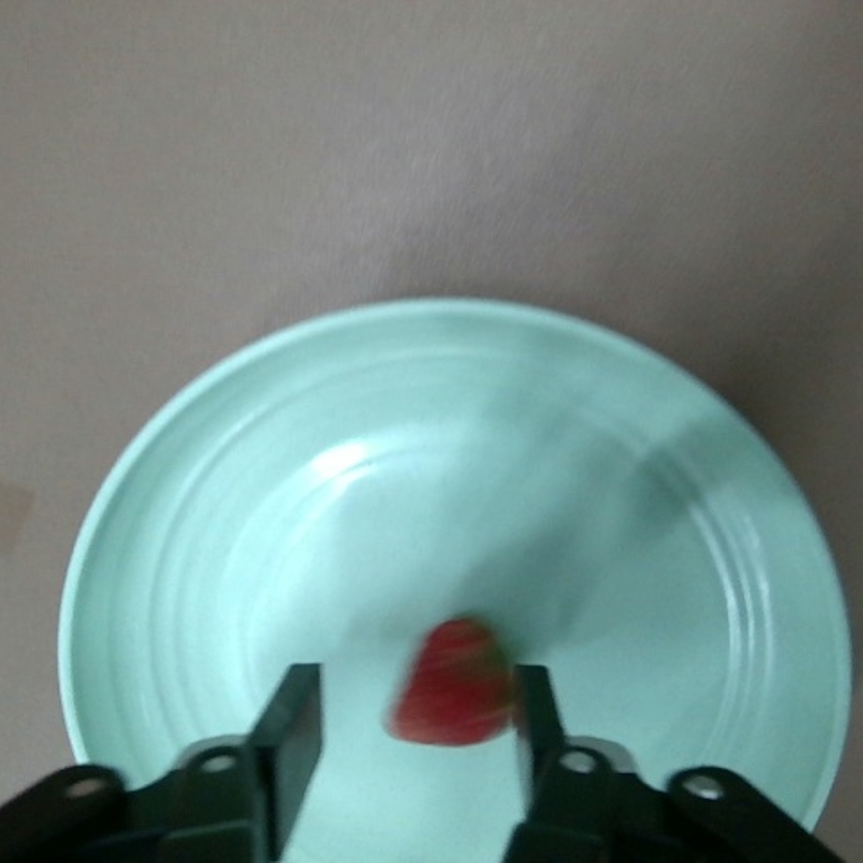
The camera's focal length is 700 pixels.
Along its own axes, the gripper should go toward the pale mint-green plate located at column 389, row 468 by 0.8 centimeters left and 5.3 centimeters up.
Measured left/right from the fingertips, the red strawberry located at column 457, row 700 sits 1.0 centimeters right.
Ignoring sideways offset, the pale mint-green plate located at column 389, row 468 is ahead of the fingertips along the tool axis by 2.4 centimeters.
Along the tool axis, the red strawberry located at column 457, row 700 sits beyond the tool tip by 1.4 centimeters.
